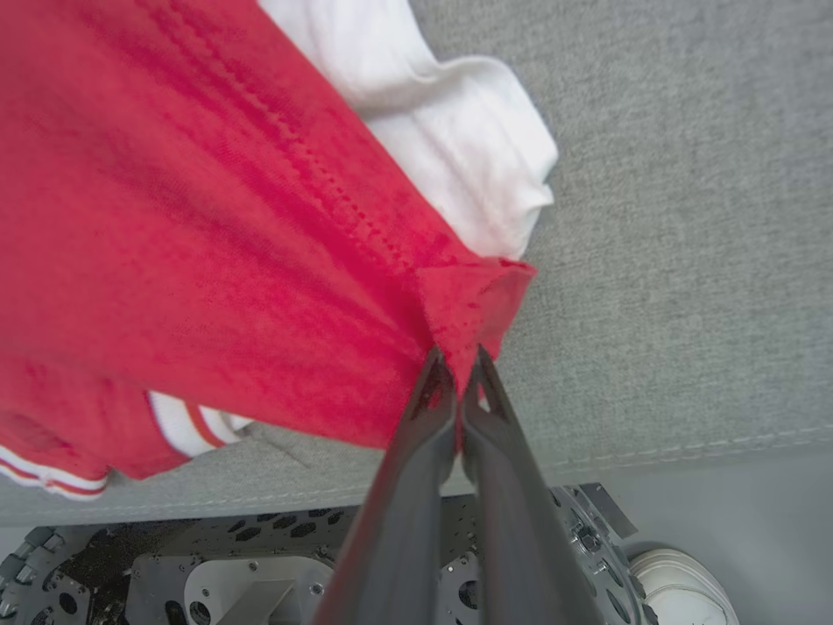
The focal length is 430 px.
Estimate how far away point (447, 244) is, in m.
0.11
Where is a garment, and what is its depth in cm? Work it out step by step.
Position in the image: (448, 112)
Opposite edges: (378, 139), (474, 56)
Apparent size = sqrt((474 - 378)^2 + (139 - 56)^2) = 127 px
Actual size ≈ 3.0 cm
Distance from the camera = focal length * actual size / apparent size = 430 * 3.0 / 127 = 10.2 cm
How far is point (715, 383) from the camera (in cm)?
12.3
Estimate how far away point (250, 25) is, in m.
0.10
